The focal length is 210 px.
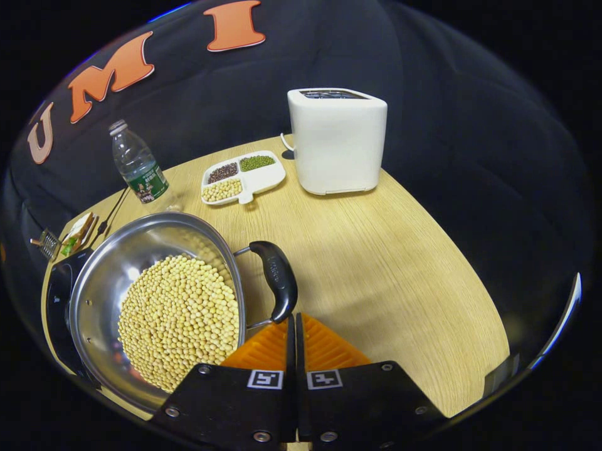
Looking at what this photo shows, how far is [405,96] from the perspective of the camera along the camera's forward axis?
1.554ft

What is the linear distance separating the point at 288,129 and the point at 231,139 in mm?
182

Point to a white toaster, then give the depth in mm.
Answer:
[337,137], 217 mm

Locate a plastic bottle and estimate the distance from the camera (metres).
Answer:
(137,164), 0.211 metres

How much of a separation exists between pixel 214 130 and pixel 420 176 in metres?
0.71

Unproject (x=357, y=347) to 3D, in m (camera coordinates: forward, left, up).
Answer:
(0.146, -0.053, -0.126)

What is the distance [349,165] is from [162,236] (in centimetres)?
27.1

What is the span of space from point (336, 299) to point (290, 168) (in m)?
0.28

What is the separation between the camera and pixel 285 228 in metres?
0.26

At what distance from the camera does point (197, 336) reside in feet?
0.52

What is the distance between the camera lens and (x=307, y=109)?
0.631 feet

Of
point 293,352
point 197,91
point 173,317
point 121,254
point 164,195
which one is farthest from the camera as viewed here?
point 197,91

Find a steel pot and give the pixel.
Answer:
(97, 282)

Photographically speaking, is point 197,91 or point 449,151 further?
point 449,151

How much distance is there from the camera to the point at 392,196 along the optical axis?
28.8 centimetres

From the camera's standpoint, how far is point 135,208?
0.36 m

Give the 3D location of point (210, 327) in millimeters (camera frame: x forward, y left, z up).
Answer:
(165, 92, -118)

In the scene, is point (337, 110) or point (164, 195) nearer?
point (337, 110)

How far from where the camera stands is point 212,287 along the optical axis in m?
0.20

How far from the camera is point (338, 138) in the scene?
0.22 metres

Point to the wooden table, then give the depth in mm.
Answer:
(379, 263), 210 mm
